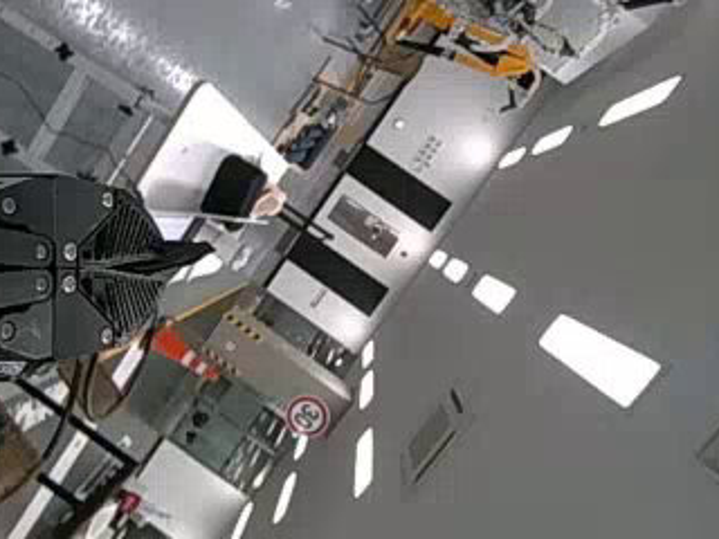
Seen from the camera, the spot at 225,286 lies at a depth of 7.04 m.
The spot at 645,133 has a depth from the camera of 4.52 m.
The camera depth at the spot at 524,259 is 5.21 m.
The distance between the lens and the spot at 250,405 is 9.37 m.
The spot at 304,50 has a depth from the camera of 3.67 m.
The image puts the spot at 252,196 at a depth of 1.46 m.
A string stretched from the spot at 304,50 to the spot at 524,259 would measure 3.06 m.
